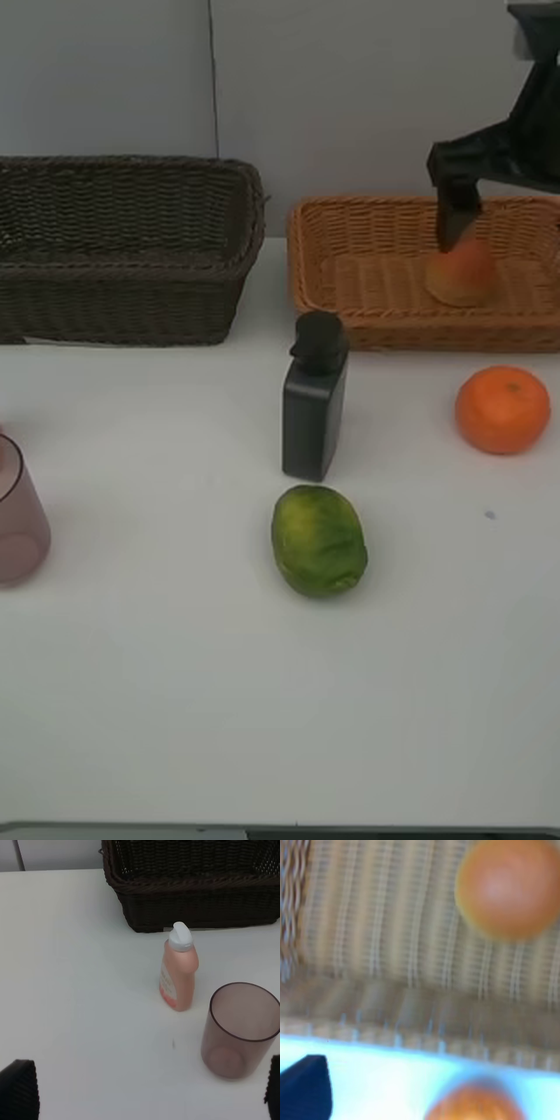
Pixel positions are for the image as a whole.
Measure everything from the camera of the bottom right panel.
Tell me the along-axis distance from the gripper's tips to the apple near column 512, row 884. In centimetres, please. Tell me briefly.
Around 11.2 centimeters to go.
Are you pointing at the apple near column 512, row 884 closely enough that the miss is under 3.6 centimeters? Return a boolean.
False
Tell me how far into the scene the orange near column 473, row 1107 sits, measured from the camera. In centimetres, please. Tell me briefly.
The depth is 22.8 centimeters.
